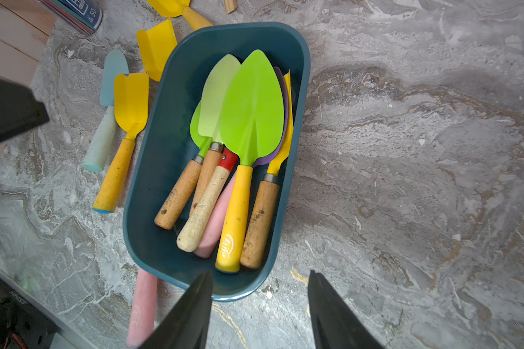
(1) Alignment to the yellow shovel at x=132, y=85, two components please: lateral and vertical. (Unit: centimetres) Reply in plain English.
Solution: Correction is 20.4 cm to the left and 6.5 cm up.
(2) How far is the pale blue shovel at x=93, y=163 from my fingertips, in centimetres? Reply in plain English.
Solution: It's 30.8 cm.
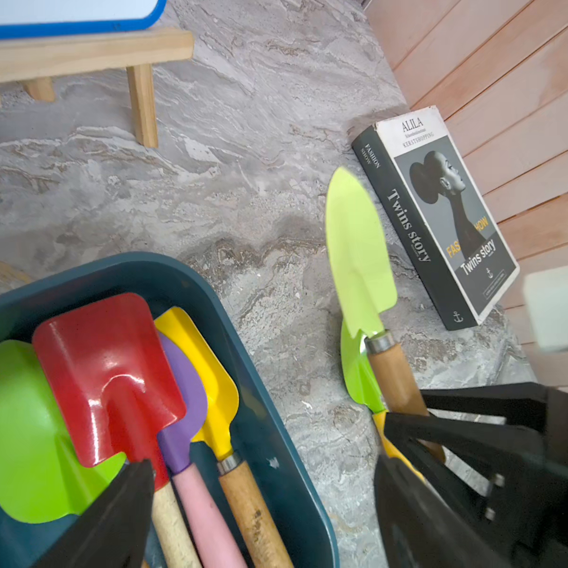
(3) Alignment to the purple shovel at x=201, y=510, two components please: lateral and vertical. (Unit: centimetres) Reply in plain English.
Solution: Correction is 4.1 cm to the left and 12.8 cm down.
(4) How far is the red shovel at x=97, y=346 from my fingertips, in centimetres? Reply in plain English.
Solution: It's 14.5 cm.
